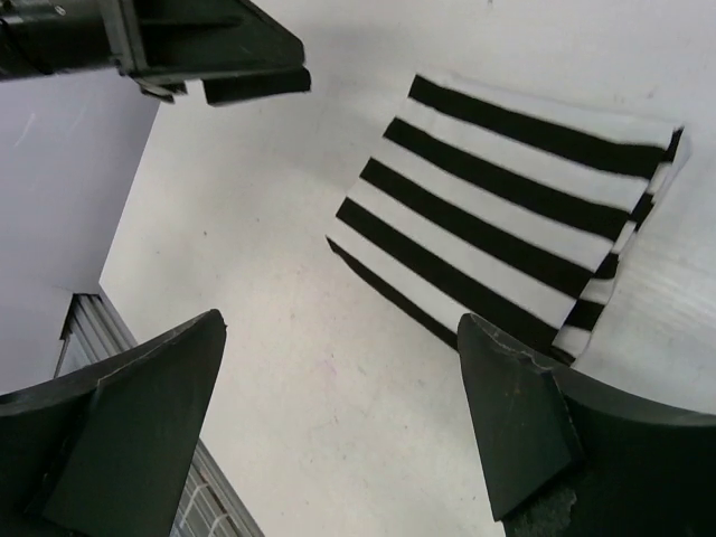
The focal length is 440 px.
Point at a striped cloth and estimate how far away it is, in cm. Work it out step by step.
Pixel: (498, 204)
Edges: (433, 332), (556, 102)
Size in the image = √((556 − 433)² + (332 − 102)²) = 261 px
True size ≈ 18.9 cm
Distance = focal length × true size / size in the image = 440 × 18.9 / 261 = 31.9 cm
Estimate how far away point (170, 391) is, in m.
0.108
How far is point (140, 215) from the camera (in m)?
0.693
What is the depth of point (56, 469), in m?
0.068
